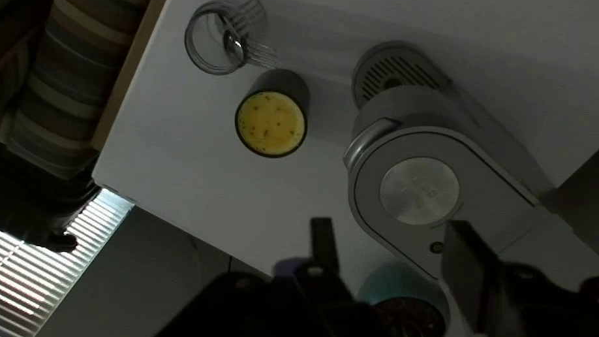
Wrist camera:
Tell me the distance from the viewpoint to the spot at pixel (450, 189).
around 37.9 centimetres
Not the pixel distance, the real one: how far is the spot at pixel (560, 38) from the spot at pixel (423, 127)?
around 37.2 centimetres
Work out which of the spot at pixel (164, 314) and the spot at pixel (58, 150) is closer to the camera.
the spot at pixel (58, 150)
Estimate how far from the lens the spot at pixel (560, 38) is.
around 61.5 centimetres
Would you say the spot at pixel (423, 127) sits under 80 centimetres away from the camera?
yes
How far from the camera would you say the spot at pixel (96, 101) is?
around 76.8 centimetres
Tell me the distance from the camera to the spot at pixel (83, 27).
around 71.4 centimetres
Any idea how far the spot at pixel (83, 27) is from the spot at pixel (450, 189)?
around 59.0 centimetres
